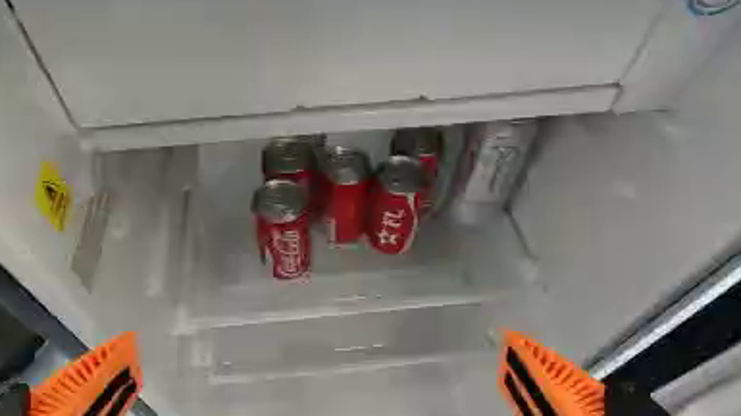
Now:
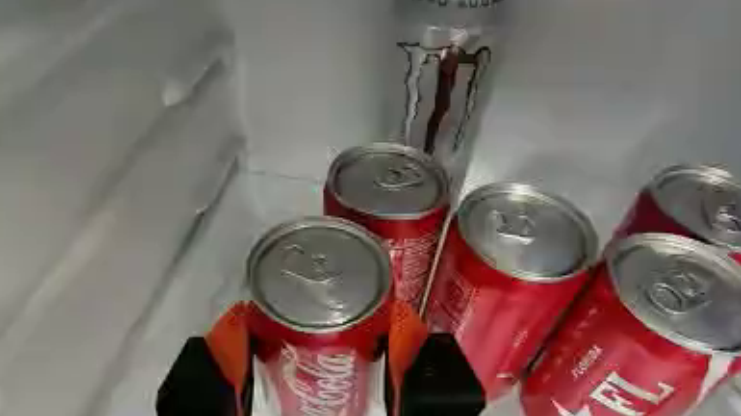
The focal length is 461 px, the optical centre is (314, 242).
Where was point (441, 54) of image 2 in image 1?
hidden
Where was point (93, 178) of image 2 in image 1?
[158, 183]
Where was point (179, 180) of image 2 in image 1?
[179, 174]
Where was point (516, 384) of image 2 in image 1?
[363, 233]
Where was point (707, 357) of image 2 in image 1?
[406, 197]
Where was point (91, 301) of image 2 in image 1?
[168, 240]
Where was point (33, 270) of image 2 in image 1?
[154, 227]
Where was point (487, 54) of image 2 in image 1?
hidden
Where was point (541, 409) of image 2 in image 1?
[372, 237]
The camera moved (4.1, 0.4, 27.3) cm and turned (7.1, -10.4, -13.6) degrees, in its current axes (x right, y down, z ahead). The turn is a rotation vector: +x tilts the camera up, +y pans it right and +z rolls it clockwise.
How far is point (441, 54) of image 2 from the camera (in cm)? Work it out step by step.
In image 1: hidden, so can't triangulate
Depth ≈ 23.9 cm
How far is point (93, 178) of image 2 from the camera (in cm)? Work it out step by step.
In image 1: (158, 183)
Lens distortion: small
Corrected for the turn = (158, 183) rotated by (-7.1, 10.4, 13.6) degrees = (258, 218)
Parallax in x = 258 − 93 = 165 px
Pixels from centre = 258 − 314 = -56 px
Depth = (focal length × move right − pixels from centre × move ahead) / parallax = (461 × 4.1 − (-56) × 27.3) / 165 = (1890.1 − (-1528.8)) / 165 = 3418.9 / 165 = 20.7 cm
